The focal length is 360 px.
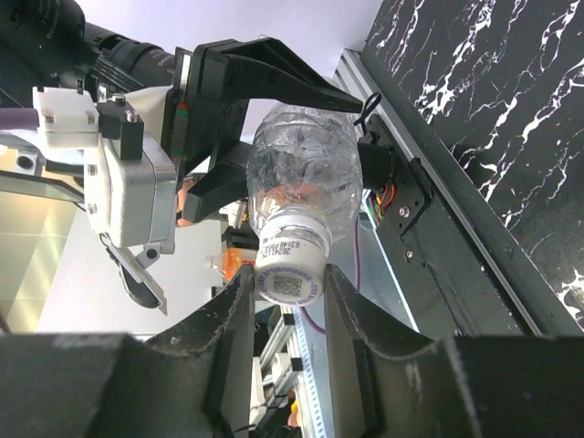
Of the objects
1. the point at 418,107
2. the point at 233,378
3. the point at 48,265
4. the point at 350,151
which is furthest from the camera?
the point at 48,265

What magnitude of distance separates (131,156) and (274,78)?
96mm

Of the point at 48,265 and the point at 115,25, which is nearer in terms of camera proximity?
the point at 115,25

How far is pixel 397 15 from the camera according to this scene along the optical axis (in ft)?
1.731

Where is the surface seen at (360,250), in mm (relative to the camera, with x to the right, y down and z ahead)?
(105, 44, 574)

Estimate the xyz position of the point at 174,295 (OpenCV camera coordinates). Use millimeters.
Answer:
(-796, 477, 2349)

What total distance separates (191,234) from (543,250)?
2.581 meters

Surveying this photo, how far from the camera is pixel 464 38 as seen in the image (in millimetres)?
398

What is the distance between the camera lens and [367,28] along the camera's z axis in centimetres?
65.3

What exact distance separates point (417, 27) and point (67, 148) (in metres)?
0.492

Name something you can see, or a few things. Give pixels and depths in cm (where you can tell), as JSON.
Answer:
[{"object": "clear ribbed bottle", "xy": [306, 169]}, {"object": "small white cap", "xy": [294, 260], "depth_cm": 13.3}]

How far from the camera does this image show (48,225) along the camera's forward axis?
3.224 m

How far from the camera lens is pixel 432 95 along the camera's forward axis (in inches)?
17.41

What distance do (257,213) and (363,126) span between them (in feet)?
1.422

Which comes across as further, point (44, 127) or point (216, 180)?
point (216, 180)

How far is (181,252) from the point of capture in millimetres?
2556

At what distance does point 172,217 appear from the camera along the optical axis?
16.2 centimetres

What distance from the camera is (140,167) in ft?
0.466
